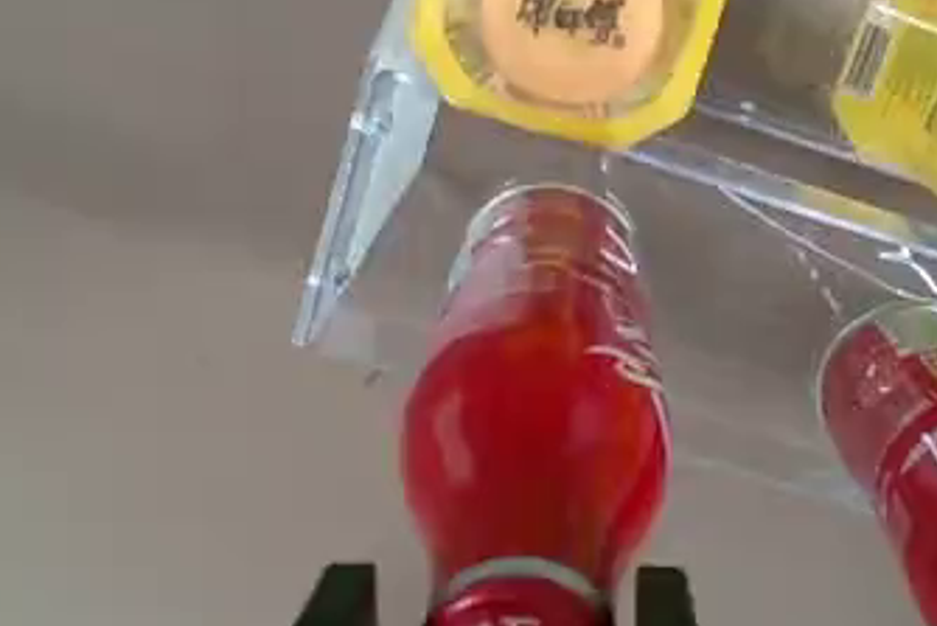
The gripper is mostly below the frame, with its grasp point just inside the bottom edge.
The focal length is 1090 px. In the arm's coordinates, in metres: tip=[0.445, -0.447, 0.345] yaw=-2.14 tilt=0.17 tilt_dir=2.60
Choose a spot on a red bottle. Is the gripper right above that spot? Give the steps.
Red bottle: at (537, 394)
Going straight down, the gripper lands at: (508, 621)
Gap right in the image ~ 0.003 m
Gap up in the image ~ 0.022 m
Image right, in the arm's axes = (cos(yaw), sin(yaw)) = (cos(-2.14), sin(-2.14)) = (-0.539, -0.842)
Image up, in the arm's axes = (-sin(yaw), cos(yaw)) = (0.842, -0.539)
Move = gap right * image right + gap up * image up = 0.003 * (-0.539, -0.842) + 0.022 * (0.842, -0.539) = (0.017, -0.014) m
New position = tip + move = (0.445, -0.447) + (0.017, -0.014) = (0.462, -0.461) m
Distance to move = sqrt(0.017**2 + (-0.014)**2) = 0.022 m
Lined up (within 0.02 m)? 0.022 >= 0.02, so no
